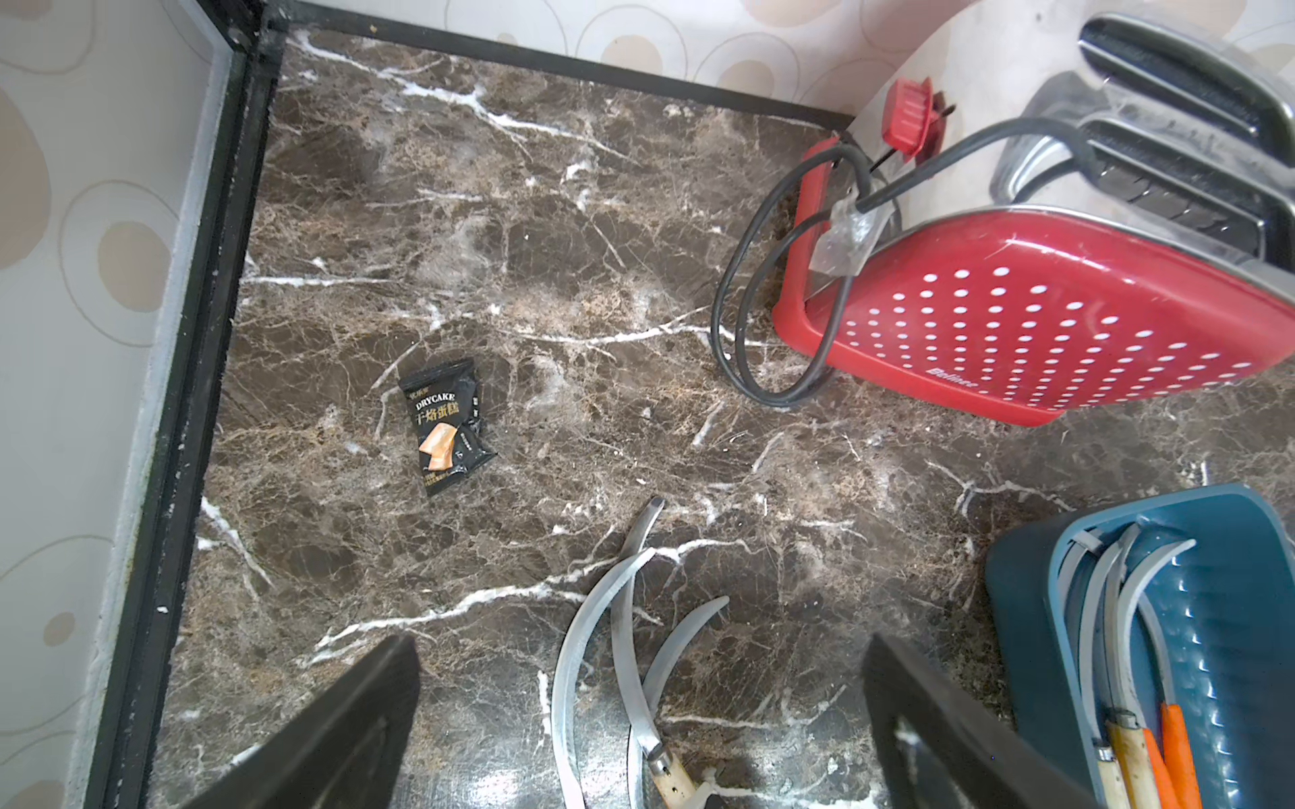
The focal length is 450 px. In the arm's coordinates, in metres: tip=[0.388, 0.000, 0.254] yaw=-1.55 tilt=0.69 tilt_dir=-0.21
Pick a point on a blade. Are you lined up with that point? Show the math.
Blade: at (645, 734)
Where the gripper would land if lowered straight down: (578, 547)
Error right in the picture: about 0.050 m
Error up in the picture: about -0.119 m
Picture right, in the arm's axes = (cos(yaw), sin(yaw)) = (cos(-1.55), sin(-1.55)) = (0.021, -1.000)
Picture up, in the arm's axes = (-sin(yaw), cos(yaw)) = (1.000, 0.021)
Move = error right * picture right + error up * picture up = 0.050 * (0.021, -1.000) + (-0.119) * (1.000, 0.021) = (-0.118, -0.052) m
Goal = tip + move = (0.388, 0.000) + (-0.118, -0.052) = (0.270, -0.052) m
Distance to move = sqrt((-0.118)^2 + (-0.052)^2) = 0.129 m
Lined up (within 0.02 m)? 0.129 >= 0.02, so no
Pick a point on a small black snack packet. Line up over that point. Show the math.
Small black snack packet: at (442, 397)
Where the gripper would land if lowered straight down: (578, 547)
Error right in the picture: about -0.096 m
Error up in the picture: about 0.097 m
Picture right, in the arm's axes = (cos(yaw), sin(yaw)) = (cos(-1.55), sin(-1.55)) = (0.021, -1.000)
Picture up, in the arm's axes = (-sin(yaw), cos(yaw)) = (1.000, 0.021)
Move = error right * picture right + error up * picture up = -0.096 * (0.021, -1.000) + 0.097 * (1.000, 0.021) = (0.095, 0.098) m
Goal = tip + move = (0.388, 0.000) + (0.095, 0.098) = (0.483, 0.098) m
Distance to move = sqrt(0.095^2 + 0.098^2) = 0.136 m
Lined up before moving (within 0.02 m)? 0.136 >= 0.02, so no
